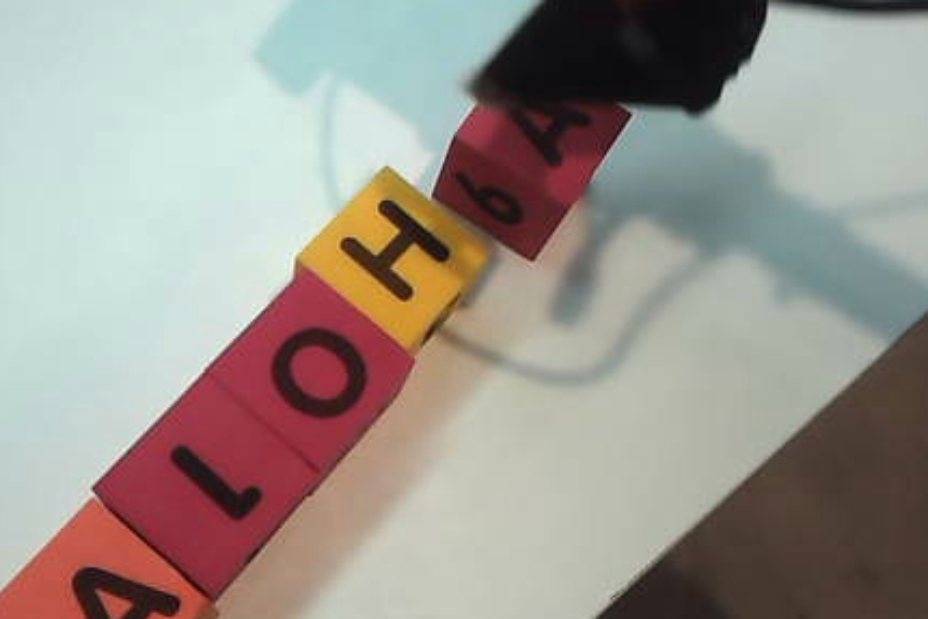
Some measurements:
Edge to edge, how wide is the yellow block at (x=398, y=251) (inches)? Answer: 2
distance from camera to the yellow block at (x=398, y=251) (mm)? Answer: 344
